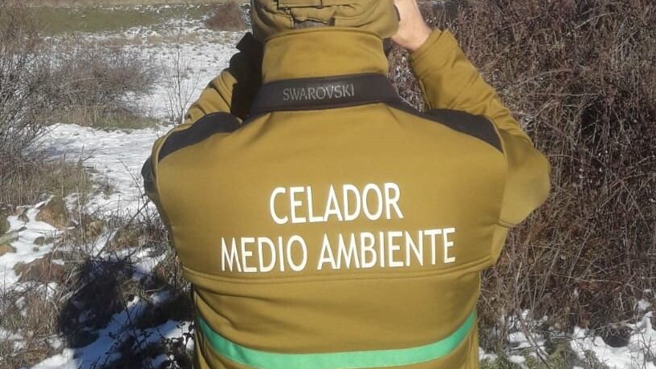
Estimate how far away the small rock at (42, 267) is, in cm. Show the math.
Endpoints: (18, 279), (64, 265)
Real size ≈ 33.8 cm
Size in pixels = √((64 − 18)² + (279 − 265)²) = 48 px
Focal length ≈ 730 px
Depth = focal length × real size / size in pixels = 730 × 33.8 / 48 = 514.0 cm
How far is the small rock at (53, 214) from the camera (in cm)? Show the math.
Endpoints: (54, 195), (54, 227)
Real size ≈ 27.5 cm
Size in pixels = 227 − 195 = 32 px
Depth = focal length × real size / size in pixels = 730 × 27.5 / 32 = 627.3 cm
